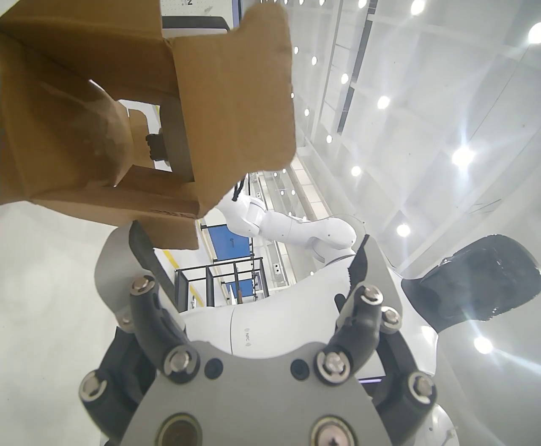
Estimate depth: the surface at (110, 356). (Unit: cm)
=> 6.8 cm.
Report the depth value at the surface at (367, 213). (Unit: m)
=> 4.804 m or so.
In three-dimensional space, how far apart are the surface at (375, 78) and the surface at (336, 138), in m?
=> It comes to 1.575 m.
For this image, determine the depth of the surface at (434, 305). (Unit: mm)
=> About 452 mm.
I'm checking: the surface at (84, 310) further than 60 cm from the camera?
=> No
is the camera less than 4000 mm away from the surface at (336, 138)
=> No
